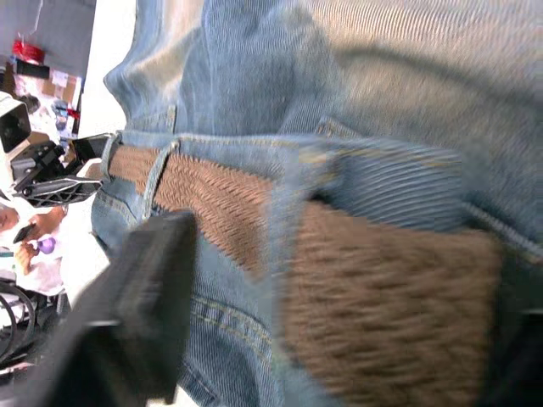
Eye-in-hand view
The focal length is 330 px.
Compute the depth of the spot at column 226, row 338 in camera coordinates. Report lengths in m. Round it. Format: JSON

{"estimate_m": 0.14}

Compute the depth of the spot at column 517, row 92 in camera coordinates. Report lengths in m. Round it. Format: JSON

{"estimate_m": 0.08}

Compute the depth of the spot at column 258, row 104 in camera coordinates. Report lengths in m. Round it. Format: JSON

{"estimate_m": 0.15}

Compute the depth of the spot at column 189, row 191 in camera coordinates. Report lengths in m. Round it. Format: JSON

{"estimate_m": 0.16}

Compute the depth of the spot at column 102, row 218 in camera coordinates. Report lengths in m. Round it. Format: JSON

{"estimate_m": 0.31}

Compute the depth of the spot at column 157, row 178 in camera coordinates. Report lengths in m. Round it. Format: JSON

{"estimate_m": 0.20}

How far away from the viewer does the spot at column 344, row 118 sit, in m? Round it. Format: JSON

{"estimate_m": 0.12}

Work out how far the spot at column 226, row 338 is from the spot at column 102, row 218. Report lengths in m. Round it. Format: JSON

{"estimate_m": 0.22}

